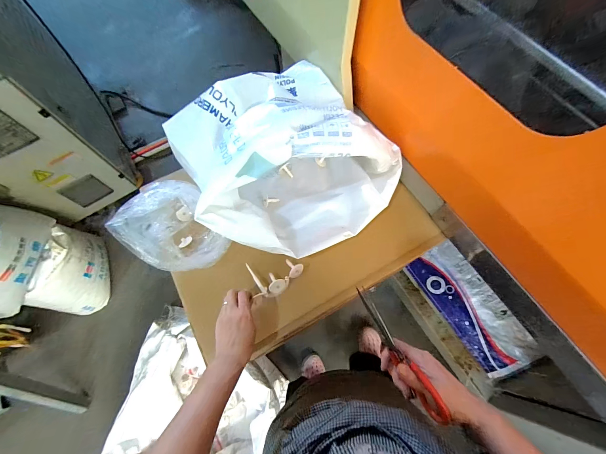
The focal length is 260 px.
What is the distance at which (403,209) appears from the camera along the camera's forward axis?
619mm

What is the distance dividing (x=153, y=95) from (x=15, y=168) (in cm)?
99.9

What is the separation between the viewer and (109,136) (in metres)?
1.216

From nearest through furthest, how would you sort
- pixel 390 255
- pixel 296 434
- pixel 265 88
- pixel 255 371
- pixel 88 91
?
pixel 296 434
pixel 265 88
pixel 390 255
pixel 255 371
pixel 88 91

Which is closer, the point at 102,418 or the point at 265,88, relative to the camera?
the point at 265,88

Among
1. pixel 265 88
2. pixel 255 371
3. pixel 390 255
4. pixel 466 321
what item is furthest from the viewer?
pixel 466 321

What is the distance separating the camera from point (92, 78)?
5.192ft

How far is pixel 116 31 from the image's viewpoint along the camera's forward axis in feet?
5.579

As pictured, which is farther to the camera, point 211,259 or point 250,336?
point 211,259

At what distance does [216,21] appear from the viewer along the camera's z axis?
172.7 cm

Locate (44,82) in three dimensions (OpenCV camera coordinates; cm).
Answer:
(-90.3, -50.5, 92.3)

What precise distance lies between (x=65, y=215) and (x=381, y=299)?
1422 mm

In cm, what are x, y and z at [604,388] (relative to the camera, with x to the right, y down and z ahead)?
(50.5, 27.2, 44.3)

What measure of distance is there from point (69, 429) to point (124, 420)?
439 millimetres

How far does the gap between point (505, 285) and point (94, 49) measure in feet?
7.799

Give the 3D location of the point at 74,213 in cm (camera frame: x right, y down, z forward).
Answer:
(-96.6, -5.8, 111.7)

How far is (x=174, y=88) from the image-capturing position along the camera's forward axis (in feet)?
5.581

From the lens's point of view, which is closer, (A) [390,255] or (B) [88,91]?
(A) [390,255]

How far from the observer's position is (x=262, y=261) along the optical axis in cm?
57.1

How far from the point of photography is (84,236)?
1.143 meters

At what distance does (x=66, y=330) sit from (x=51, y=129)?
79.4 cm

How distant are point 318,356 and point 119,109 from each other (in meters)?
1.727

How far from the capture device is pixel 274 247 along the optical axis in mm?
505
